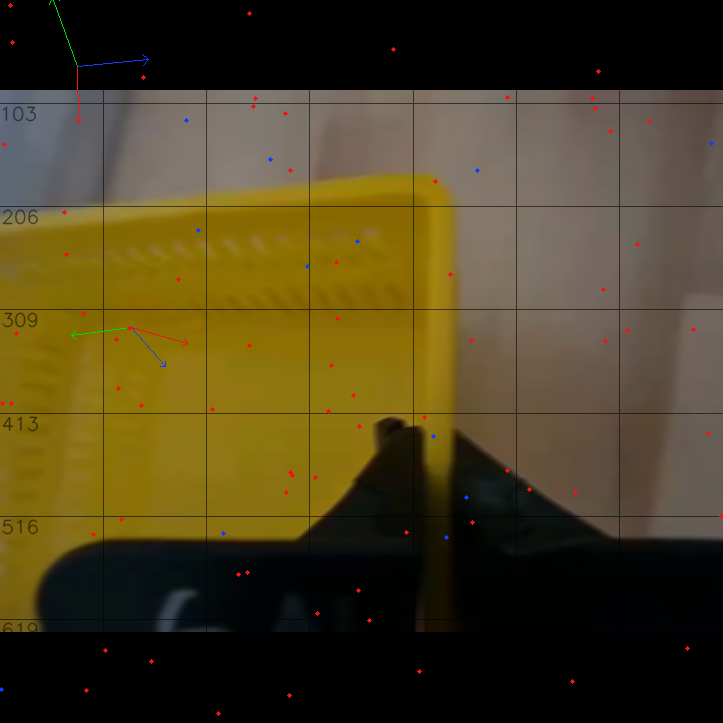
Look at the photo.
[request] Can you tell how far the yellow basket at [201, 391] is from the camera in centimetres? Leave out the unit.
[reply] 17.9
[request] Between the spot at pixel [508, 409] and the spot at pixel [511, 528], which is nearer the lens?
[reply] spot at pixel [511, 528]
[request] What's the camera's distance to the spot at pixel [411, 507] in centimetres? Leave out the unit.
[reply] 6.7
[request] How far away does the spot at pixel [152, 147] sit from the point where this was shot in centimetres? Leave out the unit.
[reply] 22.7
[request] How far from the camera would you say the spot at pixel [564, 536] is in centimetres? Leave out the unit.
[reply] 5.9
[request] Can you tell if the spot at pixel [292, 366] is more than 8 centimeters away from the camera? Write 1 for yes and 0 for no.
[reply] 1
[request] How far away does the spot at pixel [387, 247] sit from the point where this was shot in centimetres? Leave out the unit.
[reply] 11.9
